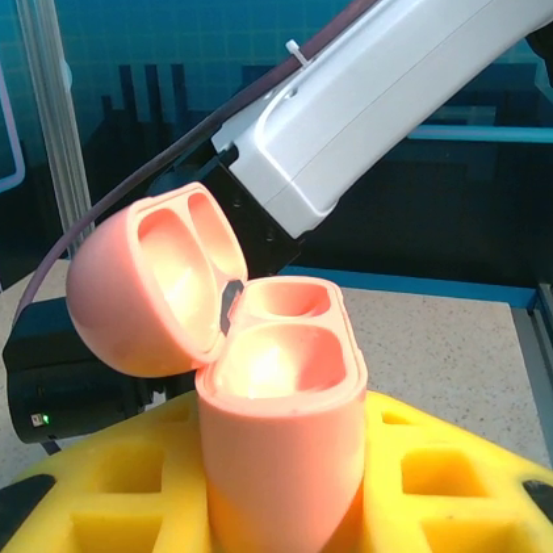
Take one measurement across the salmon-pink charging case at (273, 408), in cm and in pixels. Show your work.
Real span ~ 4.9 cm
Endpoints: (136, 203), (350, 523)
Span in the image = sqrt((350 - 136)**2 + (523 - 203)**2) = 385 px
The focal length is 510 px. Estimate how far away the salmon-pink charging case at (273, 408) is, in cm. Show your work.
Depth = focal length * real span / span in the image = 510 * 4.9 / 385 = 6.5 cm
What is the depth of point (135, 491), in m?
0.071
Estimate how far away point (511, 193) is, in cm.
67.1
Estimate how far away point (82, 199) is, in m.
0.848
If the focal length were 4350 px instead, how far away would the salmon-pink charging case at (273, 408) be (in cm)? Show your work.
Depth = focal length * real span / span in the image = 4350 * 4.9 / 385 = 55.4 cm
